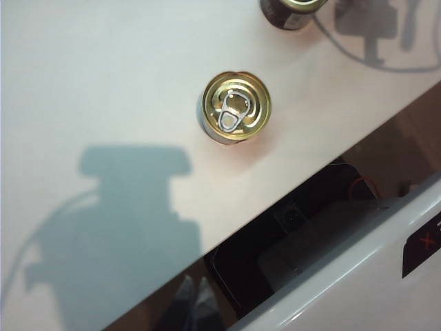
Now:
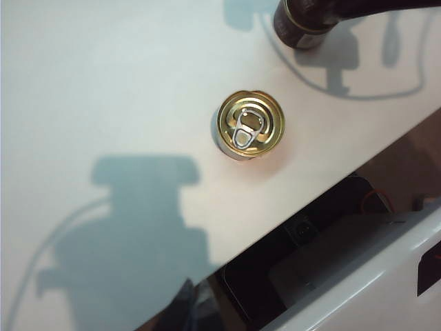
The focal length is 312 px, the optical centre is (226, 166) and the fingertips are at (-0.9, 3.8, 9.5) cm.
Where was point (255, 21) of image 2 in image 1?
out of view
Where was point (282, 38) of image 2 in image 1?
[268, 17]
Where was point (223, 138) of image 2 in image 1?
[209, 121]
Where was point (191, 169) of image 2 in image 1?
[181, 159]
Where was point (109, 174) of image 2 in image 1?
[97, 165]
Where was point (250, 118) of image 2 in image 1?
[236, 100]
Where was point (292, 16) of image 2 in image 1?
out of view
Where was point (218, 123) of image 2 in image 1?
[204, 106]
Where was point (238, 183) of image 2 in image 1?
[225, 167]
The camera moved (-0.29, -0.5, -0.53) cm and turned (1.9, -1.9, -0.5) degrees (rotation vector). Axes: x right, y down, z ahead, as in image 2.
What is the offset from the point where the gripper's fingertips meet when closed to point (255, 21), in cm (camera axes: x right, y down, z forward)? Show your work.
In image 1: out of view, so can't triangulate
Depth: about 29.2 cm
Right of the camera = (x - centre x) * depth / focal length = (255 - 226) * 29.2 / 312 = 2.7 cm
Down from the camera = (y - centre y) * depth / focal length = (21 - 166) * 29.2 / 312 = -13.6 cm
From the fingertips = (right, down, depth) - fingertips = (2.7, -13.6, 29.2) - (-0.9, 3.8, 9.5) = (3.6, -17.4, 19.7) cm
Between the fingers? no
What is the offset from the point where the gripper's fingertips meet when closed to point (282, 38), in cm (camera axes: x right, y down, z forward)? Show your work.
In image 1: (268, 17)
Lens distortion: small
With the camera's turn undone = (268, 17) rotated by (-1.9, 1.9, 0.5) degrees = (279, 29)
Parallax in y = 29 - 38 = -9 px, too small to triangulate
Depth: about 28.6 cm
Right of the camera = (x - centre x) * depth / focal length = (282 - 226) * 28.6 / 312 = 5.1 cm
Down from the camera = (y - centre y) * depth / focal length = (38 - 166) * 28.6 / 312 = -11.7 cm
From the fingertips = (right, down, depth) - fingertips = (5.1, -11.7, 28.6) - (-0.9, 3.8, 9.5) = (6.0, -15.5, 19.1) cm
Between the fingers? no
